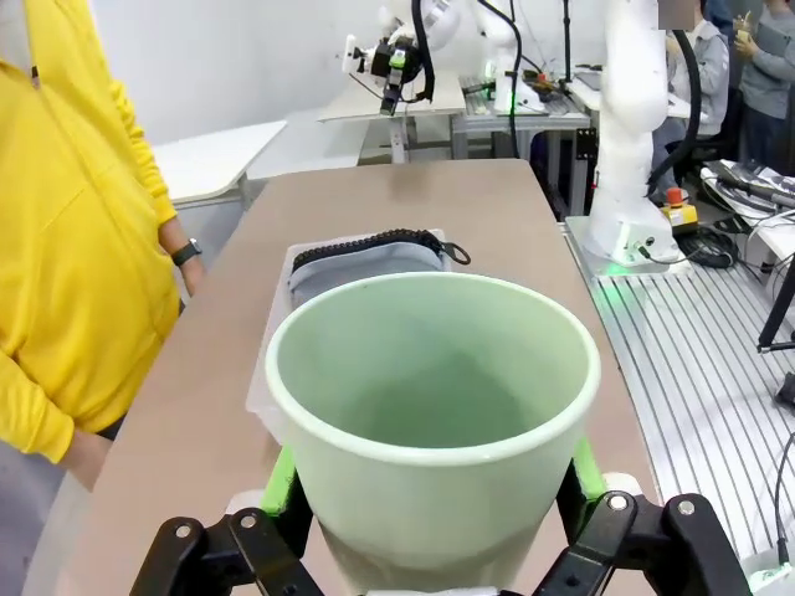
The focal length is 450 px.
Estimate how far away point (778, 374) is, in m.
0.569
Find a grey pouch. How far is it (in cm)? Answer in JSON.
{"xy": [395, 251], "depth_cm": 54.1}
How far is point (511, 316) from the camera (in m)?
0.127
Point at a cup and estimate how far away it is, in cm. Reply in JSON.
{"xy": [435, 394], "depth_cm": 14.8}
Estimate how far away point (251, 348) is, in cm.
56.9
